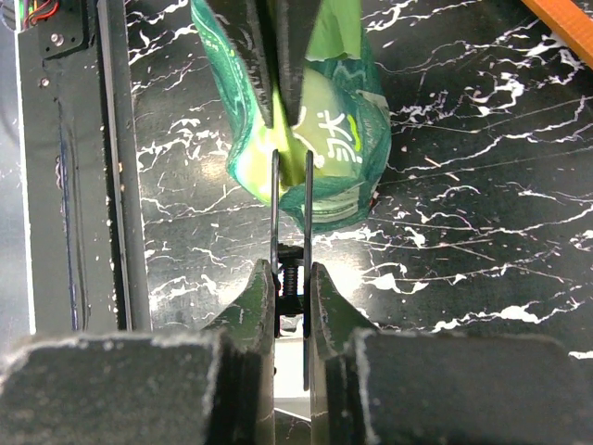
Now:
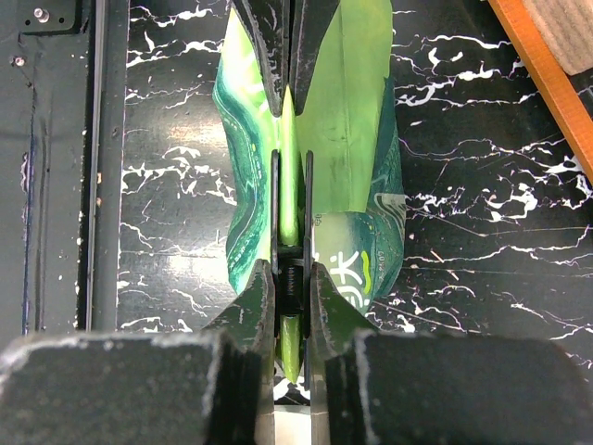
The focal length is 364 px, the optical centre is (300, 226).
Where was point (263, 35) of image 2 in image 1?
moved
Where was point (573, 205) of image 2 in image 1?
[562, 80]
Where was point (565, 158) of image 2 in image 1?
[543, 38]
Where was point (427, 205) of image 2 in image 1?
[413, 116]
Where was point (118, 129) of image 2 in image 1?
[130, 121]
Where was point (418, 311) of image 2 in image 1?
[424, 219]
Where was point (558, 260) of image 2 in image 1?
[558, 138]
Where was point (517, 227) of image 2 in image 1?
[508, 116]
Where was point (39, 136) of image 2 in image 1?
[67, 141]
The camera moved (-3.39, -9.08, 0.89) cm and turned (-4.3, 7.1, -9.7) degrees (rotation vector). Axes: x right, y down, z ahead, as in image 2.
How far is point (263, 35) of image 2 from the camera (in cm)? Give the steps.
Same point in image 1: it moved, so can't triangulate
Depth by eye ≈ 11.4 cm
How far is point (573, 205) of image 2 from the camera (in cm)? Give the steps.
Same point in image 1: (562, 80)
Lens distortion: small
Without the rotation = (562, 80) rotated by (4.3, -7.1, 9.7) degrees = (526, 101)
Disparity in y = 101 - 205 = -104 px
Pixels from centre = 101 - 226 = -125 px
Depth = (focal length × move down - pixels from centre × move ahead) / disparity = (364 × (-9.08) - (-125) × 0.89) / (-104) = (-3305.12 - (-111.25)) / (-104) = -3193.87 / (-104) = 30.7 cm
